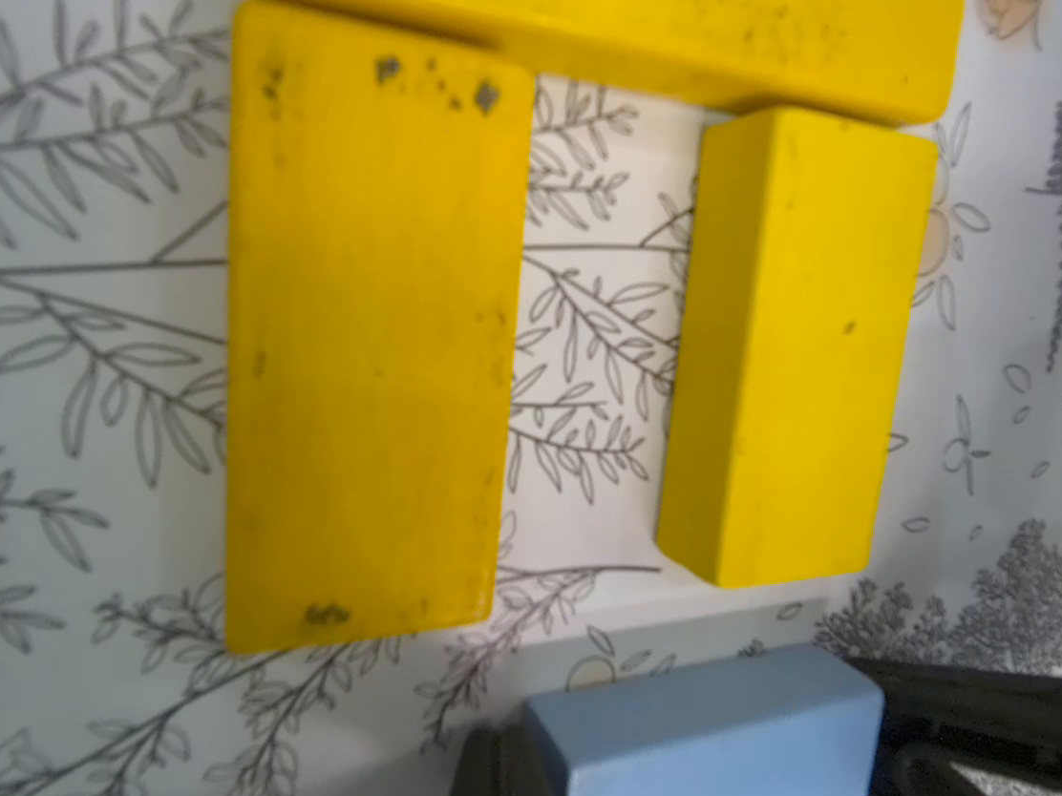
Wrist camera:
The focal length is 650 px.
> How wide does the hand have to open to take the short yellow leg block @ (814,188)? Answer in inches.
about 1.3 in
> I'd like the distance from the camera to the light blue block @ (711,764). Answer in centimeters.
about 9.2 cm
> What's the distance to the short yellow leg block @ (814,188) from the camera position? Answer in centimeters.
about 8.3 cm
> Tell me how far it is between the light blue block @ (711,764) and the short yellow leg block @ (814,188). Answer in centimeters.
about 7.5 cm
